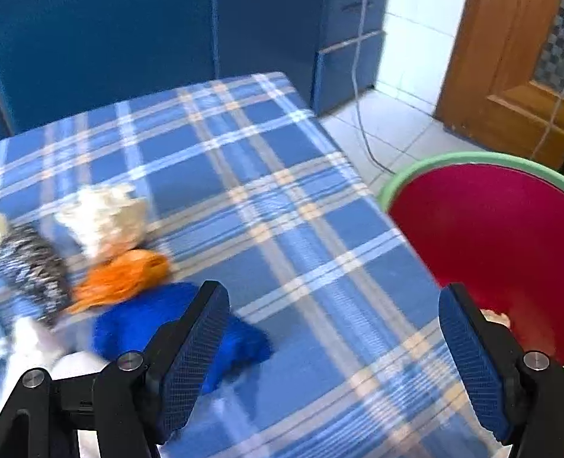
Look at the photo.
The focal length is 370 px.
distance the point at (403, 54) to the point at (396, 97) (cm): 19.8
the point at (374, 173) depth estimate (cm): 109.9
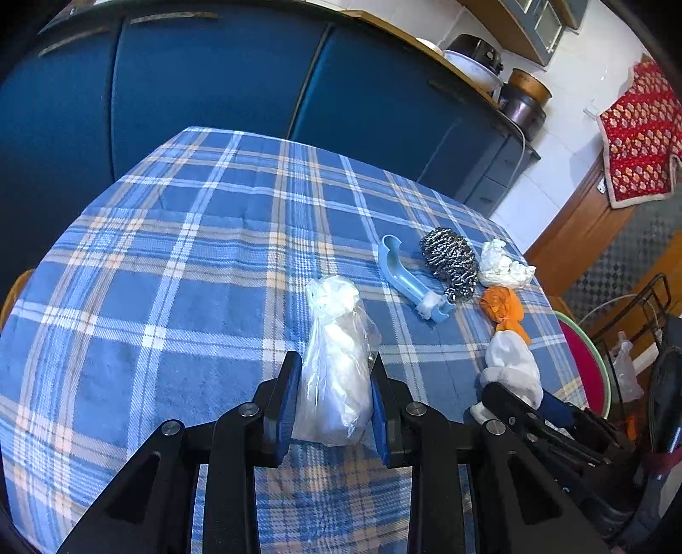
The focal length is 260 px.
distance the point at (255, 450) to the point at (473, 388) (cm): 15.8
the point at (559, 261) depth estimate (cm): 93.1
